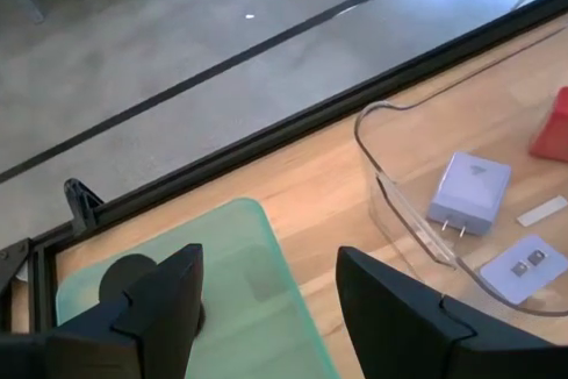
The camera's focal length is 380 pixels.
**Question:** The gripper must shift which way to line up with the red block, left or right?
**Answer:** The red block? right.

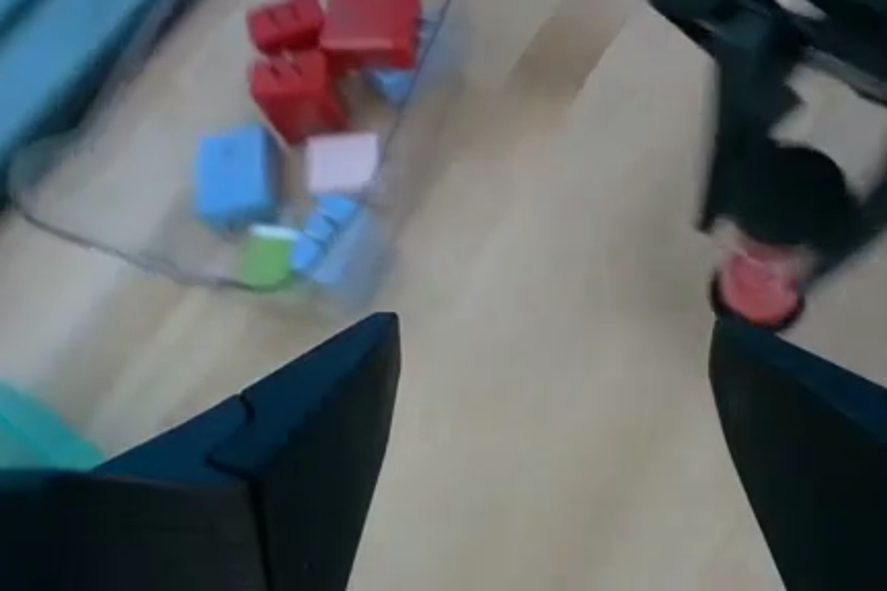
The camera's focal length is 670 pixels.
**Question:** The gripper must shift which way to line up with the red block near (290, 81), left or right?
**Answer:** The red block near (290, 81)? left.

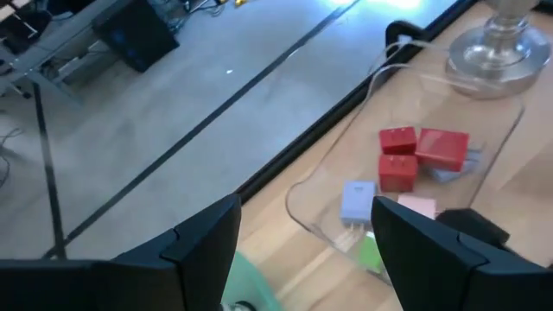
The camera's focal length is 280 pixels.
**Question:** The gripper must shift which way to line up with the red plug near (398, 138), left or right?
**Answer:** The red plug near (398, 138)? right.

